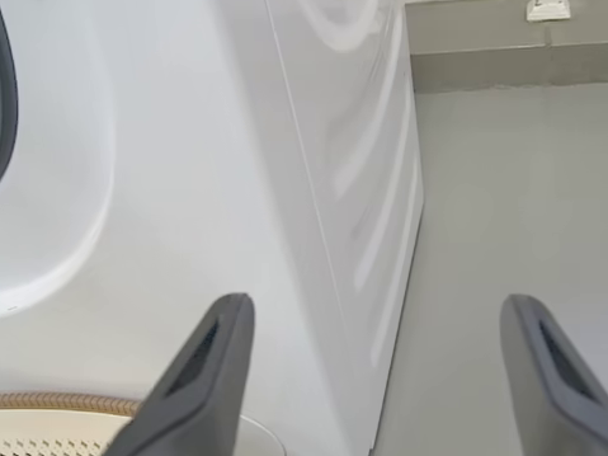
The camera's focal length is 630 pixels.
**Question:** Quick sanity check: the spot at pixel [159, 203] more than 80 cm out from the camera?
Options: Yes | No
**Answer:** No

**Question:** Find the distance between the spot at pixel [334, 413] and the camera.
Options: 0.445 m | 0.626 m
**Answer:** 0.445 m

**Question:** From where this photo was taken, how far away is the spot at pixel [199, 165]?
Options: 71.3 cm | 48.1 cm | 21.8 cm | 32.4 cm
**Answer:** 32.4 cm

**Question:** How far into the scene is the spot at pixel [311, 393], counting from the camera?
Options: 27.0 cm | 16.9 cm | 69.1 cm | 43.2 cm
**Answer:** 43.2 cm

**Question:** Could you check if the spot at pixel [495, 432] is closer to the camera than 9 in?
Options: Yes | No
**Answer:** No

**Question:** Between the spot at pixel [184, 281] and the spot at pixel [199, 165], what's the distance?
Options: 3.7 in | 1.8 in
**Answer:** 3.7 in

